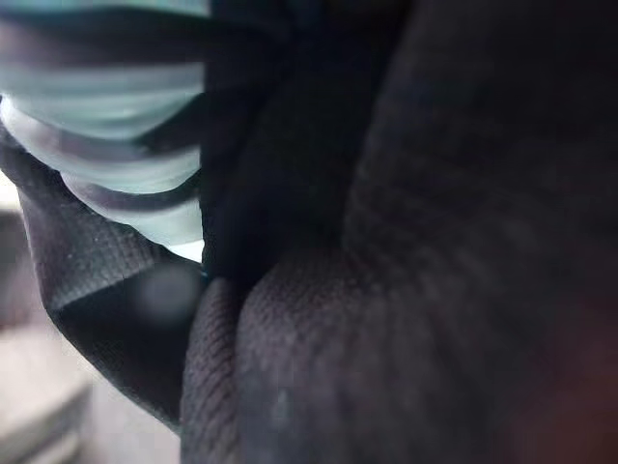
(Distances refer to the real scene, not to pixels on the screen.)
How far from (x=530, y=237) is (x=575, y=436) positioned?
0.029m

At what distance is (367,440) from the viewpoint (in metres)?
0.037

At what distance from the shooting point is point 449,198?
0.138 feet

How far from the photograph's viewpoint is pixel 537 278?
48mm

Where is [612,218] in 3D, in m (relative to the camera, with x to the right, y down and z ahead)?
(0.046, -0.004, 0.044)

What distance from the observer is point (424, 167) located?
0.046m

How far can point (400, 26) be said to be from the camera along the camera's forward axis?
0.162ft

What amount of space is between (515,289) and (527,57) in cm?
3.4

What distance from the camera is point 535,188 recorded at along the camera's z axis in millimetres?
53

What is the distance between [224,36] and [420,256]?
0.149 feet

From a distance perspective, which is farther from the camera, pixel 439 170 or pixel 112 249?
pixel 112 249

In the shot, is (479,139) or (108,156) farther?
(108,156)

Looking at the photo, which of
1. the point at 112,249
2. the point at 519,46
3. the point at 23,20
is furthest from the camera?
the point at 112,249

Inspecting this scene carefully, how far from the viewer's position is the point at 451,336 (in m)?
0.038

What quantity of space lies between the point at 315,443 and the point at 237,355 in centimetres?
2.2

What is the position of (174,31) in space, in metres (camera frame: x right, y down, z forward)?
(-0.018, -0.032, 0.045)

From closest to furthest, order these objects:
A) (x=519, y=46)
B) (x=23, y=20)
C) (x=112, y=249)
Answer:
(x=519, y=46)
(x=23, y=20)
(x=112, y=249)

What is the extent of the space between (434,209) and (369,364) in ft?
0.078

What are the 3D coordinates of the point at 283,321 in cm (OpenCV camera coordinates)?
(-0.2, 1.3, 5.3)

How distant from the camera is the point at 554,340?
0.044 m

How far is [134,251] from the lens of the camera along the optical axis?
87mm

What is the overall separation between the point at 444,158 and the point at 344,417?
0.038 m
